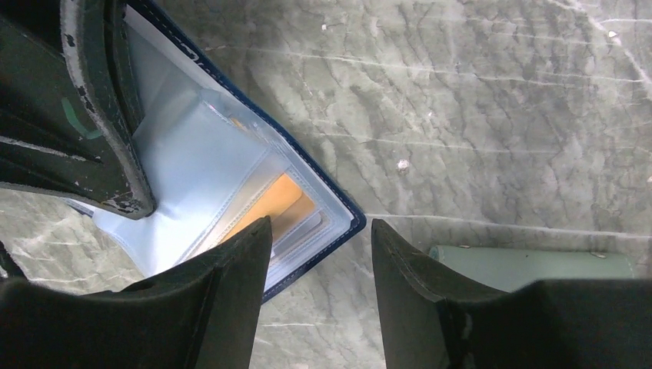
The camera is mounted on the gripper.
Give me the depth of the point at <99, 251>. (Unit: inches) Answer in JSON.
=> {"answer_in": 7.3}
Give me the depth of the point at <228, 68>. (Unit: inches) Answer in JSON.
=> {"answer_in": 6.1}
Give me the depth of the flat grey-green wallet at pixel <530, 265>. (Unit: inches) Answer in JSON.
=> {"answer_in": 6.6}
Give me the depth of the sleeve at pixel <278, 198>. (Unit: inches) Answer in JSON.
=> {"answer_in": 6.2}
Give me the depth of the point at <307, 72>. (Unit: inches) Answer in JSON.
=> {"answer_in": 6.1}
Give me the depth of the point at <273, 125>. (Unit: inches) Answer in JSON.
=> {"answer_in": 6.1}
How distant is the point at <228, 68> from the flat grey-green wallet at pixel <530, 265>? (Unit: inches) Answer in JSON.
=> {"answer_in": 7.0}
